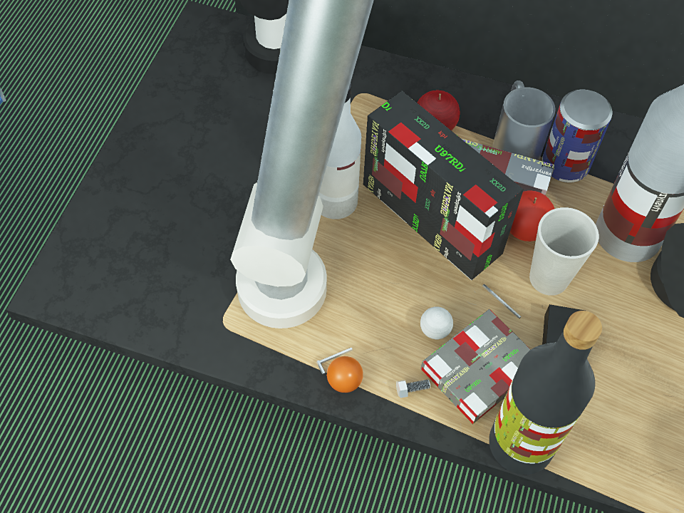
Operator: Checking: how far is the bolt at <411, 387> from my camera right now? In millimetres, please.
Robot: 1091 millimeters.
Operator: Which one's nearer, point <18, 53> or point <677, 464>?
Robot: Point <677, 464>.
Operator: Find the distance between the ball at <436, 323> and the camera. In millimetres, please.
Robot: 1107 millimeters.
Operator: How much larger is the depth of point <144, 422> than that of point <547, 122>? In millimetres, please.
Robot: 576 millimeters.
Operator: Give me the depth of the bottle at <546, 397>. In millimetres, please.
Robot: 885 millimeters.
Operator: How far back from the lens is the mug at <525, 112>? In millimetres, please.
Robot: 1266 millimeters.
Operator: Tell me how far it is between the bottle at <546, 397> and the mug at <525, 112>. In millimetres, please.
Robot: 508 millimeters.
Operator: quick q: point <589, 184> under 900 millimeters from the cam?
Robot: No.
